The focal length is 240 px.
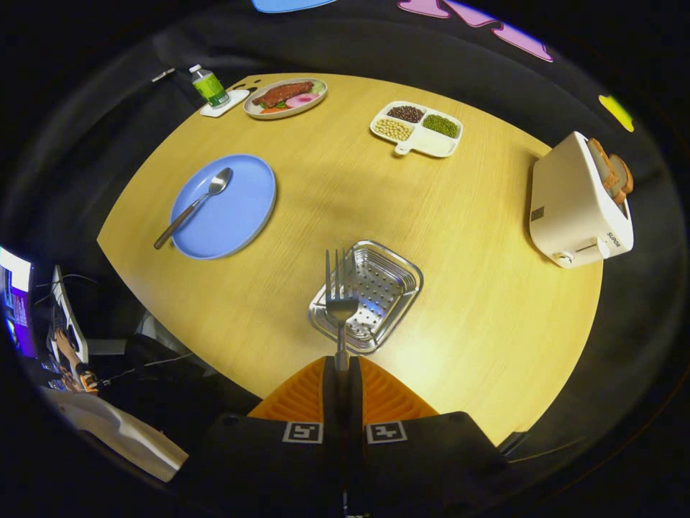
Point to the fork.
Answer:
(338, 298)

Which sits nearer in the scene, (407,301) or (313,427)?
(313,427)

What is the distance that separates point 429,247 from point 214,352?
0.354 m

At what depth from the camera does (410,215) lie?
1.048 ft

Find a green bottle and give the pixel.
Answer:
[209, 86]

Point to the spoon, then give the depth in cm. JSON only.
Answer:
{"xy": [195, 205], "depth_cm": 33.2}

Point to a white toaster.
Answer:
[573,208]

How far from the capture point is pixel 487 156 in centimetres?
34.1

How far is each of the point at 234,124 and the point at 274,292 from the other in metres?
0.467

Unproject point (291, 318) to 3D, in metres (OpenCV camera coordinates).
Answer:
(-0.069, 0.087, 0.290)

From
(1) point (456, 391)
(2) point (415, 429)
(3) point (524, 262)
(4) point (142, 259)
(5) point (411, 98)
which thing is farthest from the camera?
(5) point (411, 98)

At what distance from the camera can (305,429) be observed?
0.059 m

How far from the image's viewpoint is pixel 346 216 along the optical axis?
0.326 m

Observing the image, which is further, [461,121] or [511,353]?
[461,121]

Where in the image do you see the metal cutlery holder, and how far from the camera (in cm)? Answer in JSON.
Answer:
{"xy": [382, 284], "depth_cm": 28.4}

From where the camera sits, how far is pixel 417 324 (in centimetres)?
27.7

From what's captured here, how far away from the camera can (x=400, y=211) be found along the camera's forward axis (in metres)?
0.322

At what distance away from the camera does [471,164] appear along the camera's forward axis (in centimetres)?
33.8

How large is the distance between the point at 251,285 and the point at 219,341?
10.9cm

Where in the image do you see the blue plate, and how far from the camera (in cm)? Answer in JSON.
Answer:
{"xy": [238, 208], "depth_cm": 33.8}

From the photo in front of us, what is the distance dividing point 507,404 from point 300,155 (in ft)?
1.912

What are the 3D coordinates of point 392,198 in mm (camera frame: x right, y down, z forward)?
(69, -101, 329)

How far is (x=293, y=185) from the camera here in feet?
1.147
